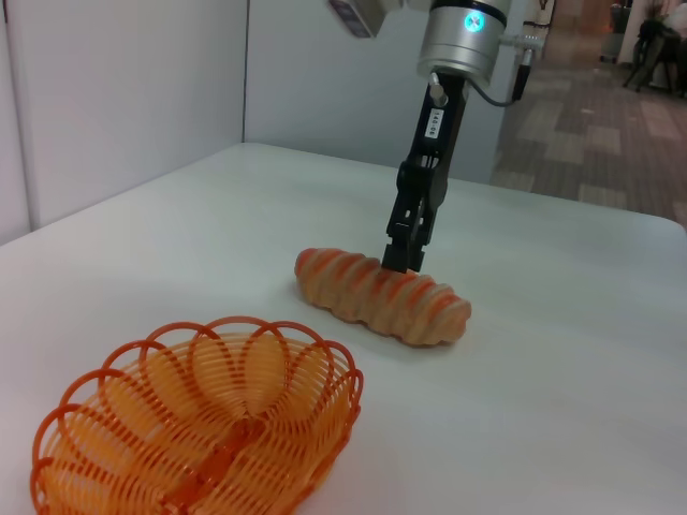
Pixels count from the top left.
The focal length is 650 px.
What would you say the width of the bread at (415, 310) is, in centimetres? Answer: 4.1 cm, roughly.
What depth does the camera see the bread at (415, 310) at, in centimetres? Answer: I'd estimate 44.6 cm.
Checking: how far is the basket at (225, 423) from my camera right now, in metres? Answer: It's roughly 0.350 m from the lens.
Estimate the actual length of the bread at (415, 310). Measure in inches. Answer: 5.3 in or so.
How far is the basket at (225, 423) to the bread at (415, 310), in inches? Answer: My estimate is 6.2 in.
